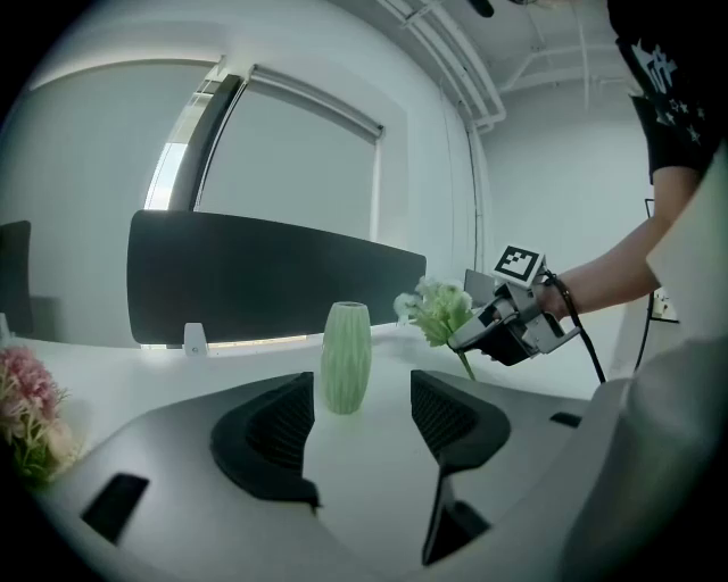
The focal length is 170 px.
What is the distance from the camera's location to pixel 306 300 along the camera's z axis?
35.4cm

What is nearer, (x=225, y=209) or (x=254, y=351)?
(x=254, y=351)

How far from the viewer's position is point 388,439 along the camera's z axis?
0.134 meters

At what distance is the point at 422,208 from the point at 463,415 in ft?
2.719

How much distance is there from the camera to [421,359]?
1.055 ft

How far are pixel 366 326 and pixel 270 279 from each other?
228mm

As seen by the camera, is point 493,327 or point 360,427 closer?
point 360,427

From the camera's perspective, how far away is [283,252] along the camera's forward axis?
312 millimetres

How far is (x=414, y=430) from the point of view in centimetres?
14.5

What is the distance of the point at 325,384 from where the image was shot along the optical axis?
0.556 ft

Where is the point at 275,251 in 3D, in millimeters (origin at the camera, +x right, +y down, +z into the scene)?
(-167, -74, 302)

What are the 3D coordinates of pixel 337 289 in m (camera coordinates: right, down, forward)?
(-0.062, -0.003, 0.396)

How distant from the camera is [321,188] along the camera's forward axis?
607mm

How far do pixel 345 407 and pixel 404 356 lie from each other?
0.661 ft

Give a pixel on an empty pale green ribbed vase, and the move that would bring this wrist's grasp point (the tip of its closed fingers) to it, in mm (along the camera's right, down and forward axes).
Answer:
(346, 355), offset (-25, 11, 54)

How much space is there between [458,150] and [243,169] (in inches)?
59.09

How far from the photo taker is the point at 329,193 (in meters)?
0.632

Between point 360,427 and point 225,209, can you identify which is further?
point 225,209
